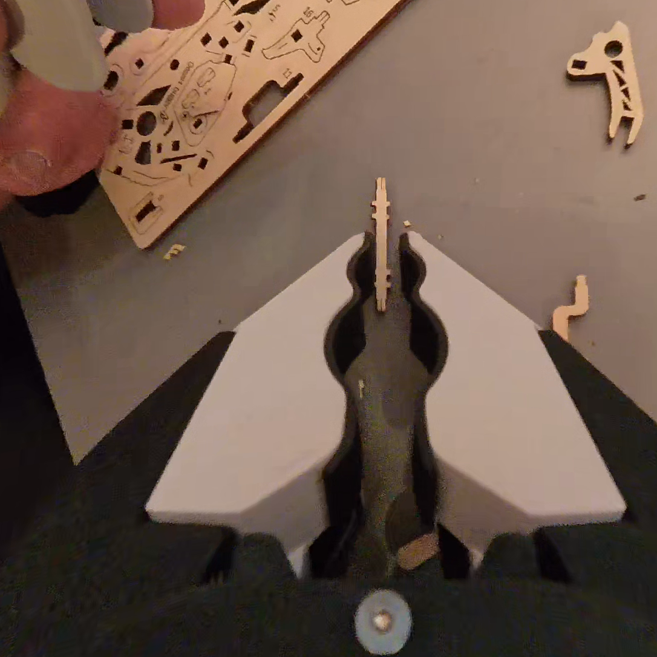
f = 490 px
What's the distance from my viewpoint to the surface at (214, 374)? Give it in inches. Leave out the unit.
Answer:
3.5
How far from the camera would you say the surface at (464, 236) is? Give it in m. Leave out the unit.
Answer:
0.144
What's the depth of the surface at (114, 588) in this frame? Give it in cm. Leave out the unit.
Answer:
6.2
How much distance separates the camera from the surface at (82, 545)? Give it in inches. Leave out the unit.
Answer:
2.6
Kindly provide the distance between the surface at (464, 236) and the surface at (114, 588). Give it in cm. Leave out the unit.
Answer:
12.1
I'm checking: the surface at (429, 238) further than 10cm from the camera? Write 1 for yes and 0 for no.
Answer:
1
